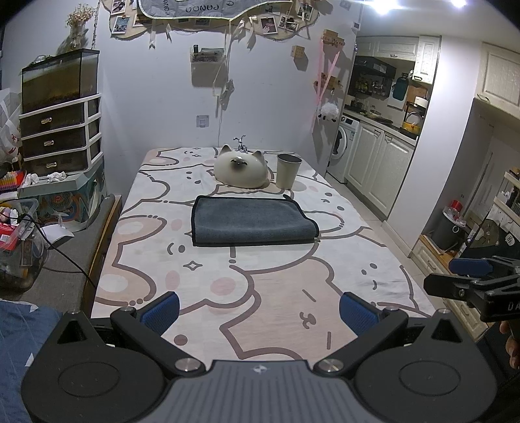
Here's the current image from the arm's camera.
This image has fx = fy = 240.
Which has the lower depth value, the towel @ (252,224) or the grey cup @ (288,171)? the towel
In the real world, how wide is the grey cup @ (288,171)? 6.7 centimeters
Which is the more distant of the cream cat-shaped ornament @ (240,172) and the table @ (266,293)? the cream cat-shaped ornament
